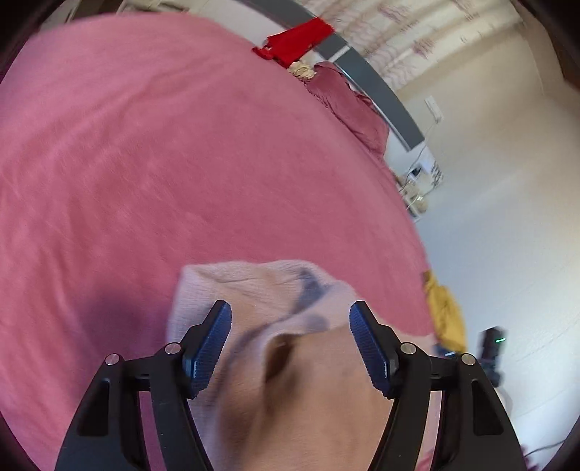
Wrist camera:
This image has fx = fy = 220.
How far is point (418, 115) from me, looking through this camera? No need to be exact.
143 centimeters

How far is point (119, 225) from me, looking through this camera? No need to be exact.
12 centimeters

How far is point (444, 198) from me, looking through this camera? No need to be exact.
171 centimeters

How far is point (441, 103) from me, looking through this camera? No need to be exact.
132 centimeters

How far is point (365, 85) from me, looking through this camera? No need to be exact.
123 centimeters

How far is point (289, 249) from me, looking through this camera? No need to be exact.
24 centimeters

